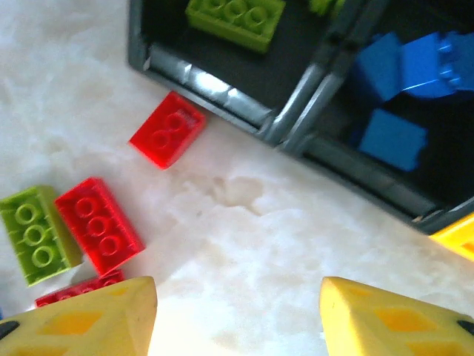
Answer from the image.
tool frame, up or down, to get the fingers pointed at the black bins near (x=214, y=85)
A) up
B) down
A
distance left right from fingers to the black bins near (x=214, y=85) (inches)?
Left 0.6 inches
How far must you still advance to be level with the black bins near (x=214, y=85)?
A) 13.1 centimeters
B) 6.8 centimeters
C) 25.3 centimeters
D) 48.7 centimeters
A
